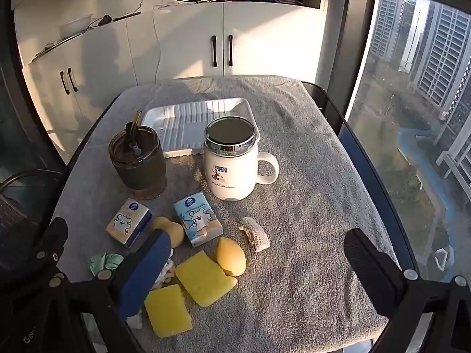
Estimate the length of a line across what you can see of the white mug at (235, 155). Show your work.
True size: about 8.9 cm
Endpoints: (205, 172), (257, 144)
Size in pixels = sqrt((257 - 205)^2 + (172 - 144)^2) = 59 px
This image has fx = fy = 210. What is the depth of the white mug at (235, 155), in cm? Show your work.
Distance = focal length * true size / size in pixels = 210 * 8.9 / 59 = 31.7 cm
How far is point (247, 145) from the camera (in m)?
0.29
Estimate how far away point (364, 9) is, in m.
0.53
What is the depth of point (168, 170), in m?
0.40
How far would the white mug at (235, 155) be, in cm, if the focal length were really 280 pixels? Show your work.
Distance = focal length * true size / size in pixels = 280 * 8.9 / 59 = 42.2 cm
